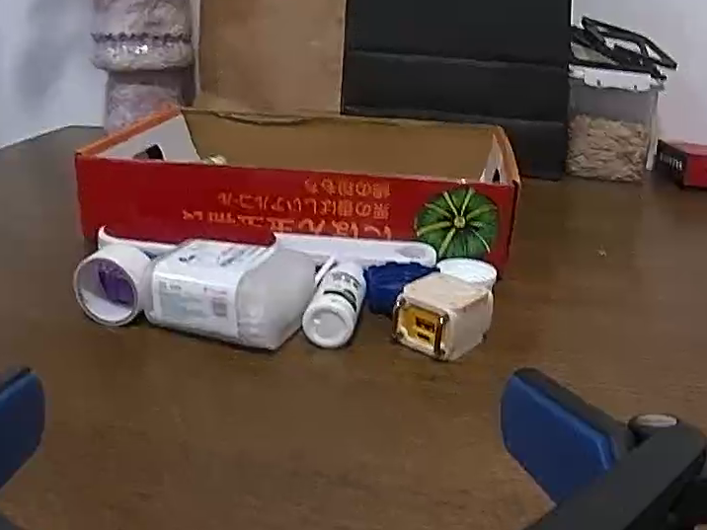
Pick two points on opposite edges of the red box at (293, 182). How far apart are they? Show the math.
True size ≈ 32.5 cm
Opposite edges: (75, 168), (517, 197)
Size in pixels = √((517 − 75)² + (197 − 168)²) = 443 px
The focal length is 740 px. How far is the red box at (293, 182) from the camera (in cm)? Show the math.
Distance = focal length × true size / size in pixels = 740 × 32.5 / 443 = 54.3 cm
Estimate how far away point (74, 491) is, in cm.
28.2
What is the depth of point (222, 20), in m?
0.929
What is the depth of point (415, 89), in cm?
81.5
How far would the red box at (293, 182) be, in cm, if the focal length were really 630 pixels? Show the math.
Distance = focal length × true size / size in pixels = 630 × 32.5 / 443 = 46.2 cm
